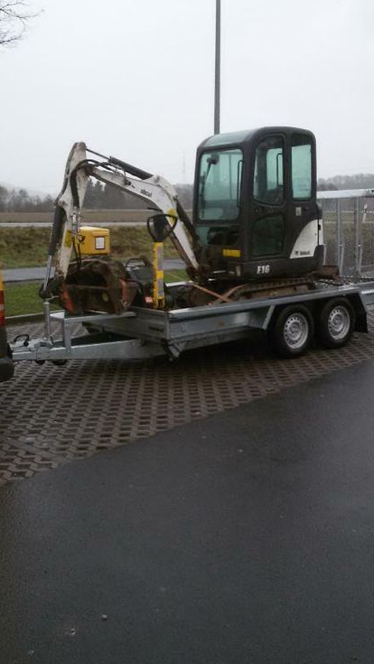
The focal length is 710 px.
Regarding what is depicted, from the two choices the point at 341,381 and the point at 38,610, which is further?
the point at 341,381

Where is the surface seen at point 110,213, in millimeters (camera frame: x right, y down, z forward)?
(-5099, -7909, 47340)

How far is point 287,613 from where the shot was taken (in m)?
3.61

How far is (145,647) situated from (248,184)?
6.41 meters

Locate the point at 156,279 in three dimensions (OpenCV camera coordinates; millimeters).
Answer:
(-359, -624, 8445)

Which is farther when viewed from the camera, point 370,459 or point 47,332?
point 47,332

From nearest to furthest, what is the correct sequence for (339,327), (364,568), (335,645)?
(335,645) → (364,568) → (339,327)

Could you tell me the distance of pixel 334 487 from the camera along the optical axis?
5.19 metres

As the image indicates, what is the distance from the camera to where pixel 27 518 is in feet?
15.6

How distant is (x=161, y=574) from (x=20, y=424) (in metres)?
3.10

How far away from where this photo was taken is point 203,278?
31.0 feet

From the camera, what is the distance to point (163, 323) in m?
8.08

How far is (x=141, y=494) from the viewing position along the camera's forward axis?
5.10m

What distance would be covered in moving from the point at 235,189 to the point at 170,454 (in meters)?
4.29

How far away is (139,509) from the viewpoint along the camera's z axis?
4849mm

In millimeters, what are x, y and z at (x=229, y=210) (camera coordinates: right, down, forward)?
(553, -1562, 9127)

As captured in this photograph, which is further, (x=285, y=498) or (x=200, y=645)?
(x=285, y=498)

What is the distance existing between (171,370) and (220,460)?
3.24 m

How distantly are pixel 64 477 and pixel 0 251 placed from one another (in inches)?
668

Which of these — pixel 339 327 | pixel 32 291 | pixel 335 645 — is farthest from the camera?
pixel 32 291

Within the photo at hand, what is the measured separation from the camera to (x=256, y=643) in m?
3.37

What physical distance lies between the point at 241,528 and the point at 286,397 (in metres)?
3.18

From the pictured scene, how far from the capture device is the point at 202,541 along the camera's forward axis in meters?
4.39
